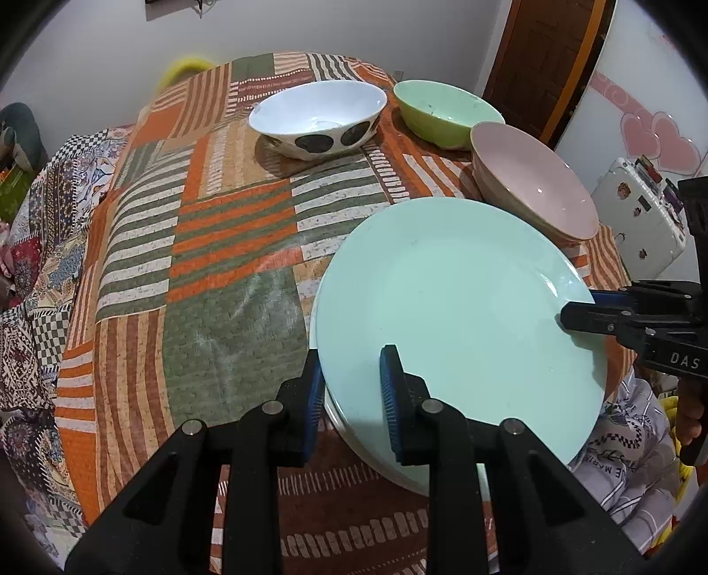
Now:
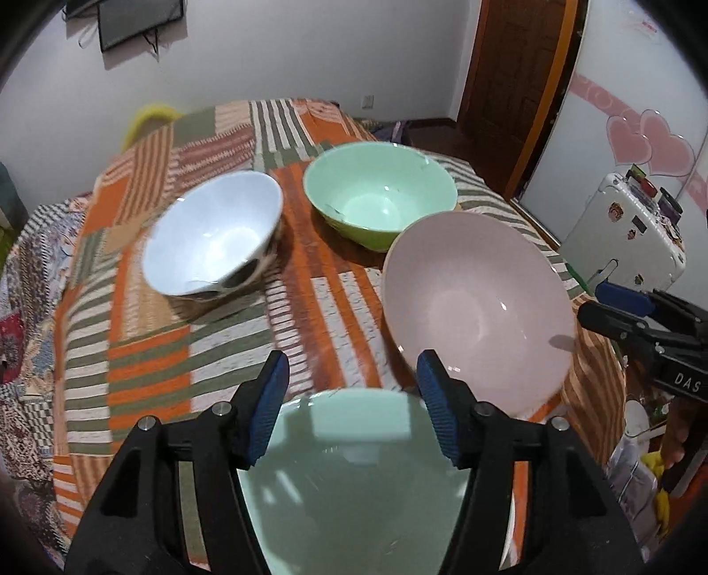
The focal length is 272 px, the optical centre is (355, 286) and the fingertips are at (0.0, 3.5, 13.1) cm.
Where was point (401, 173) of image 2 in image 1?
[459, 107]
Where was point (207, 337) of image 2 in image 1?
[312, 181]
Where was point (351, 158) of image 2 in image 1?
[422, 89]
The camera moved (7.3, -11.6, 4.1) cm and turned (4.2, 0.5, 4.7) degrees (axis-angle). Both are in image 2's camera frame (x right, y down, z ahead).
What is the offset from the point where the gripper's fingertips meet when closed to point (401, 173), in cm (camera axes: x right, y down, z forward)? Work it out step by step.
Same point in image 1: (459, 107)
Lens distortion: too large to triangulate
Depth by eye ≈ 28.3 cm
Right of the camera ≈ 5.2 cm
Down from the camera ≈ -12.6 cm
Offset = (right, down, depth) - fingertips = (5.2, -12.6, 28.3) - (0.0, 3.5, 13.1) = (5.2, -16.1, 15.2) cm
If I closed now, would that point be between the fingertips? no
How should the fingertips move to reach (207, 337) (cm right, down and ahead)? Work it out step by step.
Same point in image 1: (312, 181)
Lens distortion: too large to triangulate
Depth by eye ≈ 19.8 cm
Right of the camera ≈ -12.1 cm
Down from the camera ≈ 4.2 cm
Offset = (right, down, depth) - fingertips = (-12.1, 4.2, 19.8) - (0.0, 3.5, 13.1) = (-12.1, 0.7, 6.7) cm
If I closed now, would that point be between the fingertips? no
